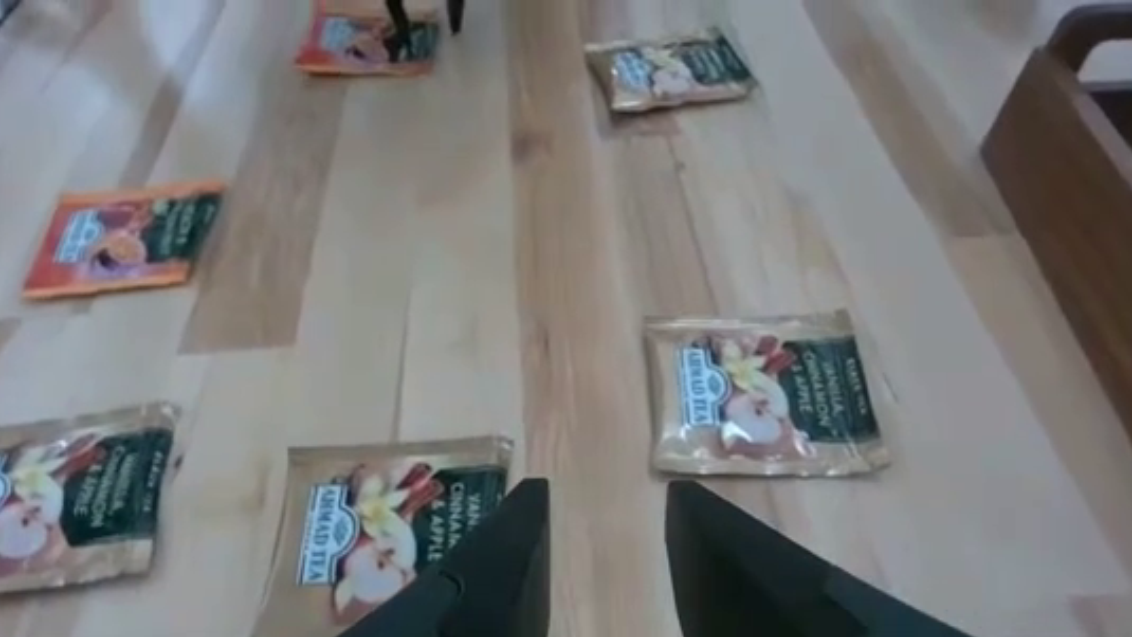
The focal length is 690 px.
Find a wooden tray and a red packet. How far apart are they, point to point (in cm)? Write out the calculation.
Wooden tray: at (1099, 149), depth ~ 24.1 cm
Red packet: at (125, 235), depth ~ 30.2 cm
Gap across the image ~ 38.2 cm
Depth gap = 30.2 - 24.1 = 6.1 cm
Straight-line distance = sqrt(gap across the image**2 + depth gap**2) = sqrt(38.2**2 + 6.1**2) = 38.7 cm
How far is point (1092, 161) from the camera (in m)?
0.244
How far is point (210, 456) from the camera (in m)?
0.237
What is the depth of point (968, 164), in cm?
31.1
